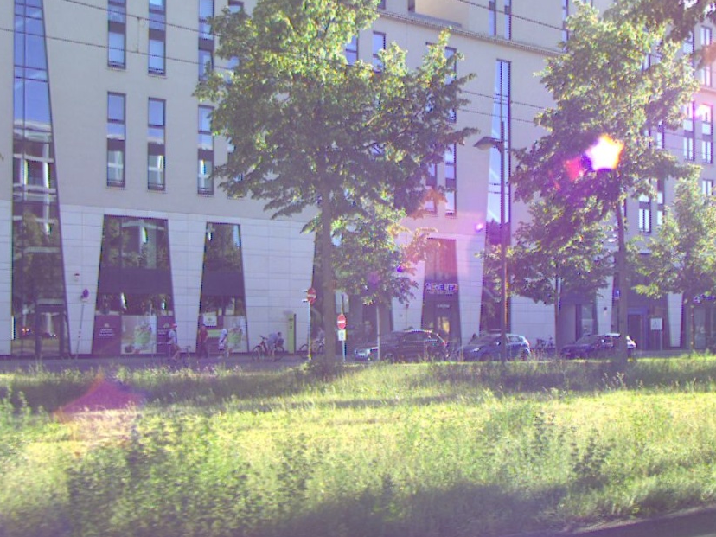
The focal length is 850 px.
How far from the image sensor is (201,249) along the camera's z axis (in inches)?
1758

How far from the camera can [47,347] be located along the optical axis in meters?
39.9

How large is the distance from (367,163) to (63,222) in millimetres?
25334

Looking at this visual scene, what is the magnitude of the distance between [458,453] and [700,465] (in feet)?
6.08

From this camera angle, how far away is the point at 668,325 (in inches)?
2585

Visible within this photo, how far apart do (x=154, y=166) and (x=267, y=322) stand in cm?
1006

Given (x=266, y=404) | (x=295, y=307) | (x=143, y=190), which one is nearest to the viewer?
(x=266, y=404)

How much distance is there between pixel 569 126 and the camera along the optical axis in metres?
23.5

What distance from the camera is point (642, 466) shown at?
6.94m

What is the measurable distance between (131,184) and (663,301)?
4190cm

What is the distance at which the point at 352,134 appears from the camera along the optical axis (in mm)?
19824

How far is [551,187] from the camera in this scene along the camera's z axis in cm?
2403

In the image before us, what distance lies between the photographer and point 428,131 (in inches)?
790

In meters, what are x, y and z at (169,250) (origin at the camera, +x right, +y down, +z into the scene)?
(-9.78, -0.89, 43.43)

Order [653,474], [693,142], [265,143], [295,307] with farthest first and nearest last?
[693,142] > [295,307] > [265,143] > [653,474]

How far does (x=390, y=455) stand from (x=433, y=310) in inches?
1838

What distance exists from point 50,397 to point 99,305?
28.6 meters

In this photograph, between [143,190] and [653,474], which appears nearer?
[653,474]

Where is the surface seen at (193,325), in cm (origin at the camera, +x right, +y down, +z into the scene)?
(-865, 287, 4403)

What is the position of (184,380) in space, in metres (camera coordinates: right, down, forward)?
(-3.27, 2.03, 15.76)

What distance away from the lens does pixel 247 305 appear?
4580cm

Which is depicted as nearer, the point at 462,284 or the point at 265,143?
the point at 265,143
